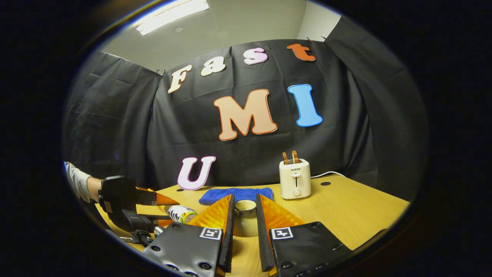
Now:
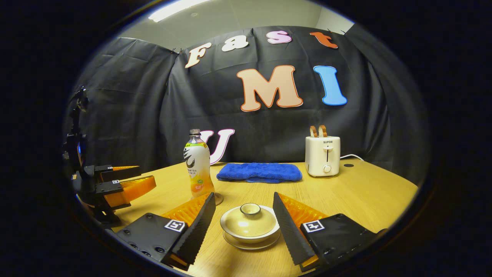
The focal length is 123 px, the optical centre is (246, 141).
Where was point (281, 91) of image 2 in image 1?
[256, 118]
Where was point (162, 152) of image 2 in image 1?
[152, 177]
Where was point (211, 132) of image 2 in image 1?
[195, 159]
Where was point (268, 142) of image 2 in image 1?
[246, 167]
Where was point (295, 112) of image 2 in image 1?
[270, 137]
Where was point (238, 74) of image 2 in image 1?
[215, 103]
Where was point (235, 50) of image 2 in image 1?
[213, 75]
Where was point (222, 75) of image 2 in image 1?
[201, 103]
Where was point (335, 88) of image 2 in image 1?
[310, 108]
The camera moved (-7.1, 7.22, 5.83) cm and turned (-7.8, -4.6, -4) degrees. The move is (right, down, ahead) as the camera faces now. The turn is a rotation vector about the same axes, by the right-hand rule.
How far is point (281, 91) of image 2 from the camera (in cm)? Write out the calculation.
Same point in image 1: (256, 118)
Lens distortion: too large to triangulate
Depth by eye: about 64.6 cm
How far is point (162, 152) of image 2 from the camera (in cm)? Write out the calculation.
Same point in image 1: (152, 177)
Lens distortion: too large to triangulate
Depth by eye: about 84.5 cm
